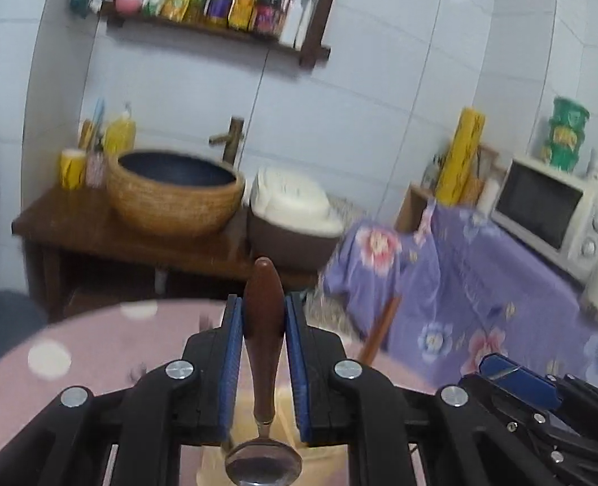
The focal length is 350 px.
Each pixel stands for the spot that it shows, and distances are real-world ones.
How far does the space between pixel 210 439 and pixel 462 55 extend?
1533 mm

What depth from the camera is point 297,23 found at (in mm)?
926

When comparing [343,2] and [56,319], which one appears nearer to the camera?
[56,319]

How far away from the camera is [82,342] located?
0.435 metres

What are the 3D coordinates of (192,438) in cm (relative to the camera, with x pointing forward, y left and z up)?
(6.7, 2.3, -4.5)

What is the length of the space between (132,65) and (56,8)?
393 mm

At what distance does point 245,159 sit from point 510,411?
1138 millimetres

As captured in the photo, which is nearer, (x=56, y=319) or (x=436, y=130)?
(x=56, y=319)

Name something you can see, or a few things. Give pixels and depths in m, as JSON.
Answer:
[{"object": "pink dotted table", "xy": [37, 400], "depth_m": 0.313}]

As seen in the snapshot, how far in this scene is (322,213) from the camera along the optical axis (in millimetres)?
798

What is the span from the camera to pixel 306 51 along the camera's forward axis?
0.983 meters

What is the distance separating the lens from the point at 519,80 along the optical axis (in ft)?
3.326

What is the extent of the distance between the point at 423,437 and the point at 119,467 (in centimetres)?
6.7

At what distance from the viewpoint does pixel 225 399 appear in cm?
7.5

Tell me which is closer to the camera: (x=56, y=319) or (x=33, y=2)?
(x=33, y=2)

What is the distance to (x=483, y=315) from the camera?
2.868 feet

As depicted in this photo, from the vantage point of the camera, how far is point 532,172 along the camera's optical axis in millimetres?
892

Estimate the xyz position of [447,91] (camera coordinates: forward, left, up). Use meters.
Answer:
(1.223, -0.621, 0.599)
